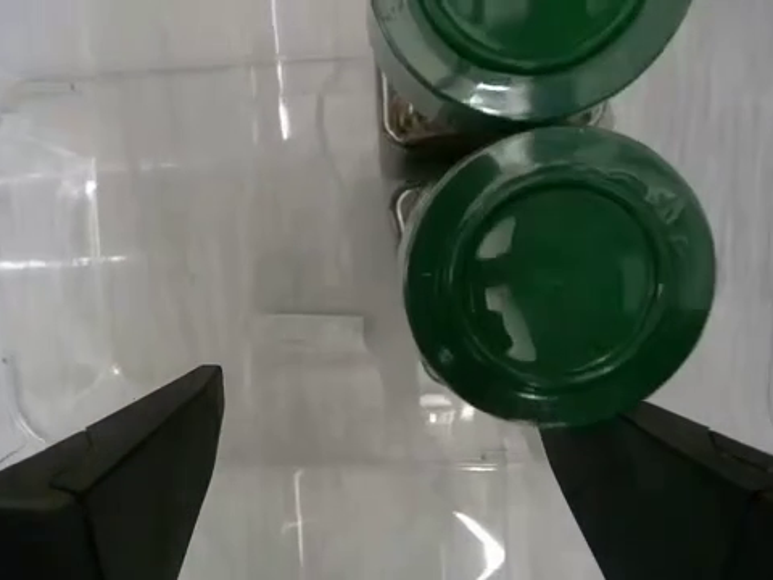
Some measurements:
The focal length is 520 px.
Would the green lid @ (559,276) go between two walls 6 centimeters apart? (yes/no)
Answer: Yes
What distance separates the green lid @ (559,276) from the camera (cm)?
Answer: About 6.9 centimeters
